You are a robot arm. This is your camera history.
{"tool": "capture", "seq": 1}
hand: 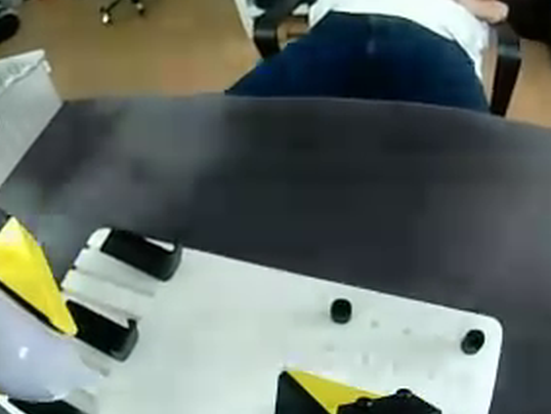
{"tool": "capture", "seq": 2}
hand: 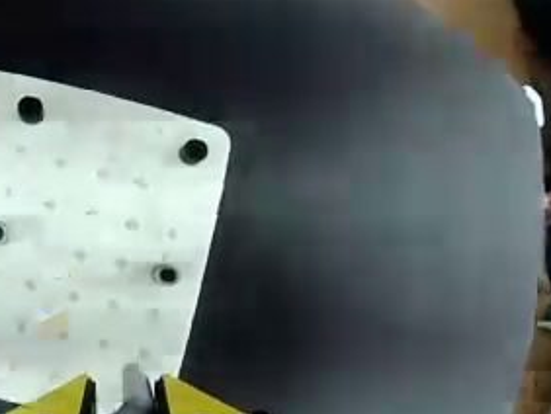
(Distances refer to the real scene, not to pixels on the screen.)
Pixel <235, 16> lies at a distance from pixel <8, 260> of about 7 inches.
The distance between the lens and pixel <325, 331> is 9 inches.
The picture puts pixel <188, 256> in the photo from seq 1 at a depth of 11 inches.
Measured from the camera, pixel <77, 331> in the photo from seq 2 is 7 inches away.
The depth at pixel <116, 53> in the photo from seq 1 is 89 inches.
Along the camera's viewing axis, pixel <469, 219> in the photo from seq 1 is 10 inches out.
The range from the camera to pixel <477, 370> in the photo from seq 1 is 8 inches.
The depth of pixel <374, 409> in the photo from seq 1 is 3 inches.
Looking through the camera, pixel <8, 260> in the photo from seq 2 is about 6 inches away.
